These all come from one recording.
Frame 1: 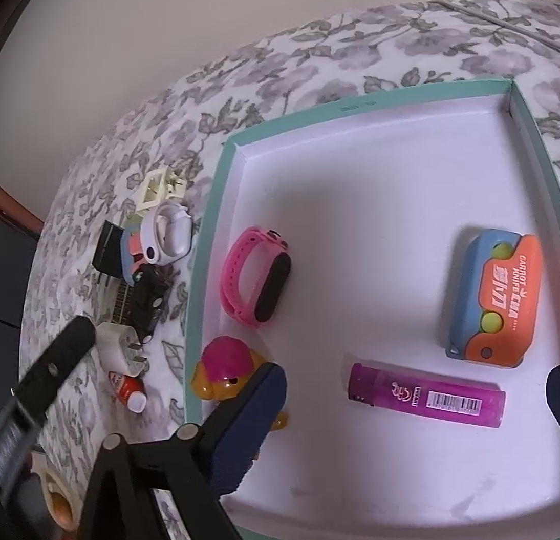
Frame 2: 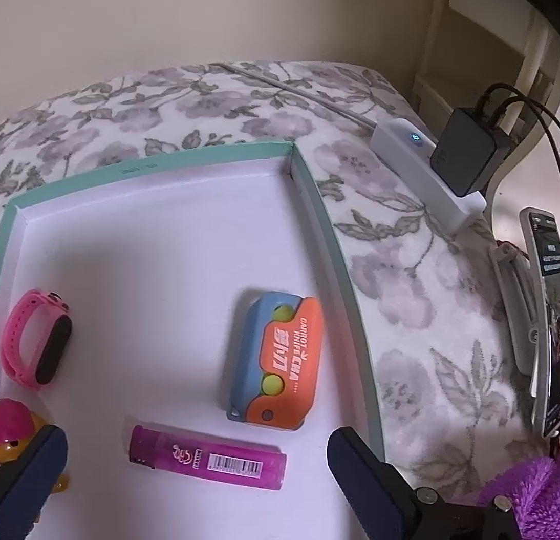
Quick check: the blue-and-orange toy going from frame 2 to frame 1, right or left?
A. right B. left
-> A.
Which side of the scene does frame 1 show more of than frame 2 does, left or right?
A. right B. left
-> B.
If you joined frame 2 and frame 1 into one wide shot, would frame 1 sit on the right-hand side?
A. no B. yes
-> A.
